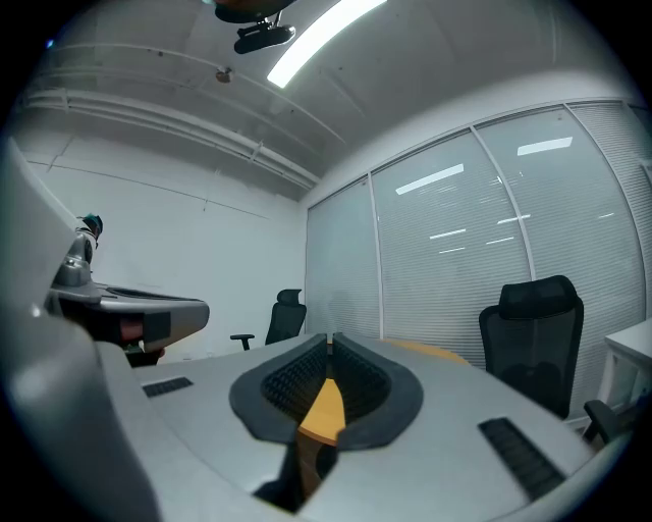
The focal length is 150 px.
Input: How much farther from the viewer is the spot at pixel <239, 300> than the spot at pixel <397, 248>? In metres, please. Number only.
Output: 0.39
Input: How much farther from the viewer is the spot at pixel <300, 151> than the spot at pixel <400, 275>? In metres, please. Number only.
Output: 1.16
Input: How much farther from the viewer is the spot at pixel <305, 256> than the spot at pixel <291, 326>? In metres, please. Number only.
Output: 0.74
